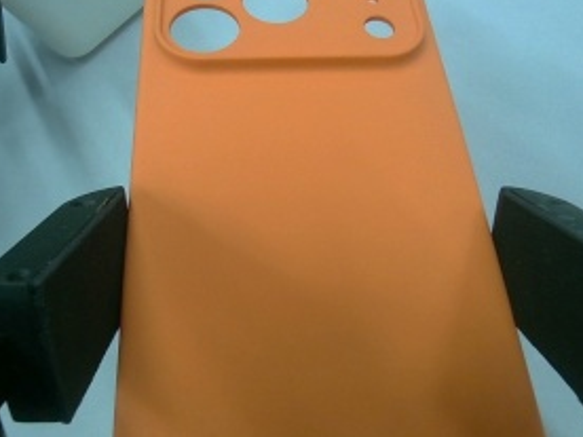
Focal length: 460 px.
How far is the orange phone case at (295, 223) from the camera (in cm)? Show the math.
Actual size ≈ 7.1 cm
Endpoints: (132, 223), (486, 223)
Apparent size = 486 − 132 = 354 px
Depth = focal length × actual size ÷ apparent size = 460 × 7.1 ÷ 354 = 9.2 cm
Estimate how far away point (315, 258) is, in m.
0.09
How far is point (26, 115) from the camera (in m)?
0.30
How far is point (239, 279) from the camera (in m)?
0.09
